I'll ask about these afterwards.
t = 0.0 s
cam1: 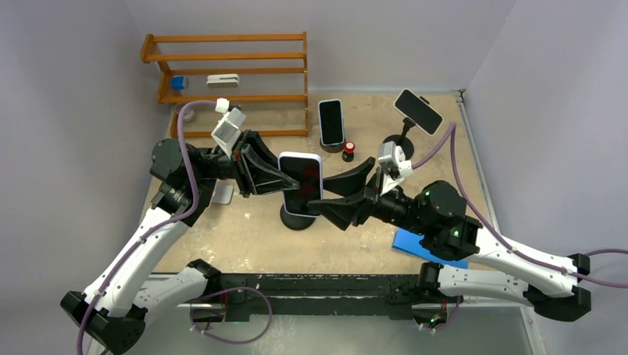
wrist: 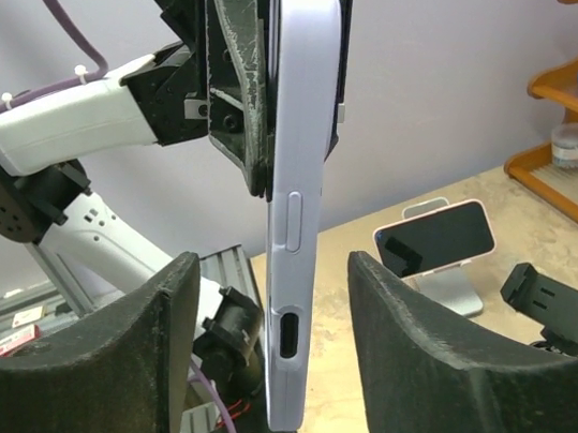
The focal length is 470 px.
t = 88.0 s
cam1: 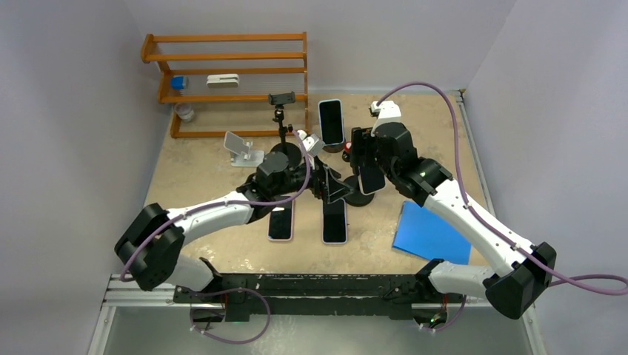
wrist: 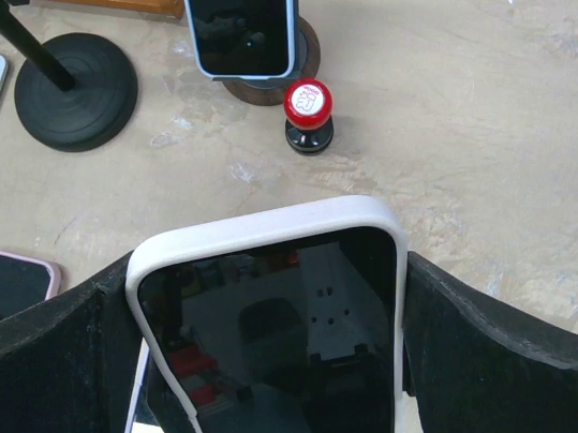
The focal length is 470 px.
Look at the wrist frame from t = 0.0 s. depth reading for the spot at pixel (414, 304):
0.098 m
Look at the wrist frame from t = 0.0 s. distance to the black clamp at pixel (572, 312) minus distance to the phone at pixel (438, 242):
-0.342 m
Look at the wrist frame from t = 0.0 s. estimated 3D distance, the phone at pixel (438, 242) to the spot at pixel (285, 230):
0.527 m
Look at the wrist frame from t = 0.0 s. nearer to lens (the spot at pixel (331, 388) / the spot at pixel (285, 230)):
The spot at pixel (285, 230)
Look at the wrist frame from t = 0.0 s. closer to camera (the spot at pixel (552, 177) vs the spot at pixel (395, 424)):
The spot at pixel (395, 424)
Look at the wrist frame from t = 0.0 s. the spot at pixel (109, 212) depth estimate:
0.493 m
